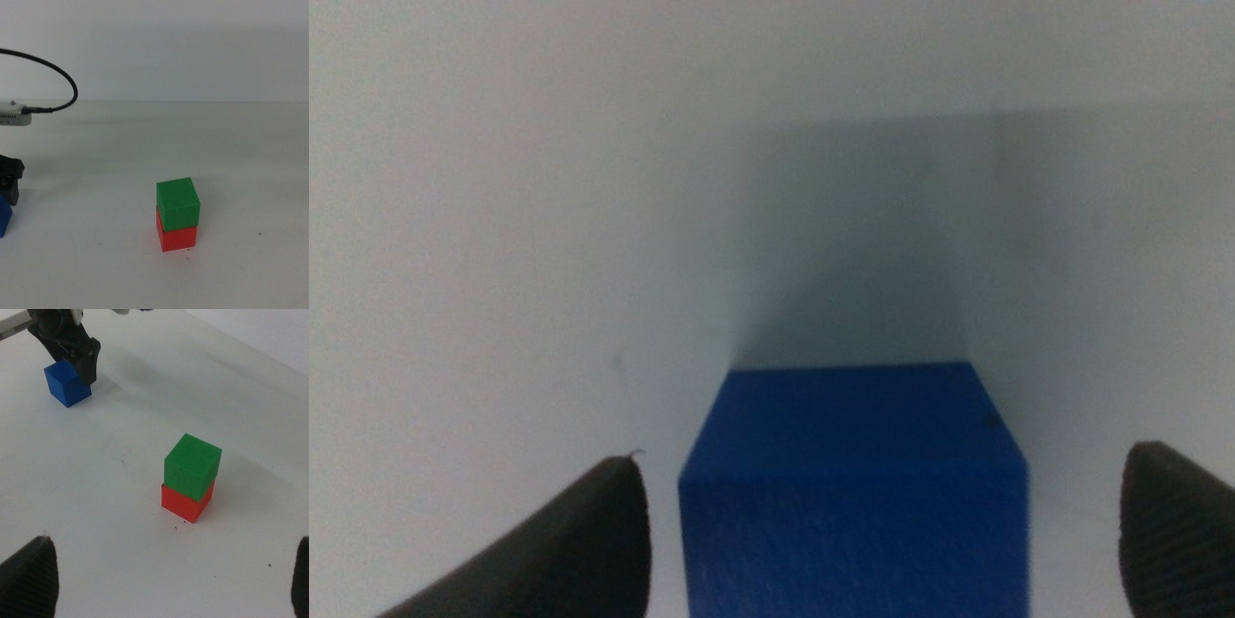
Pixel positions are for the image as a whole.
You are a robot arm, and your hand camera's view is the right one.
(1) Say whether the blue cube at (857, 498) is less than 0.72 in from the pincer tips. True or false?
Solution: true
